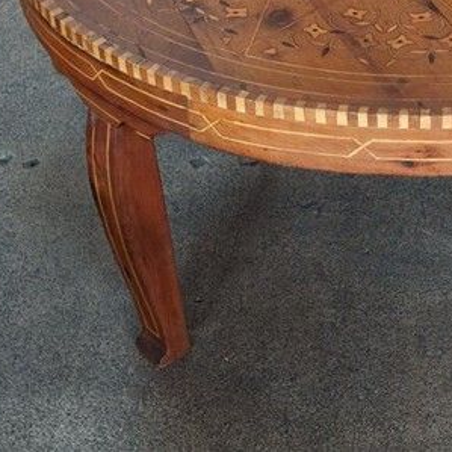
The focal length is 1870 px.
* **the curved cabriole leg @ column 138, row 227 distance to camera (metres):** 2.20
* **distance camera to the spot at pixel column 330, row 281 (metres):** 2.50
* **the spot at pixel column 230, row 210 z-depth (metres):** 2.61
* **lens-to-spot at pixel column 443, row 222 distance (metres):** 2.58
* **point-to-point distance the spot at pixel column 230, row 210–the curved cabriole leg @ column 138, row 227 (metres):** 0.42
* **the spot at pixel column 247, row 209 distance to camera (metres):** 2.61
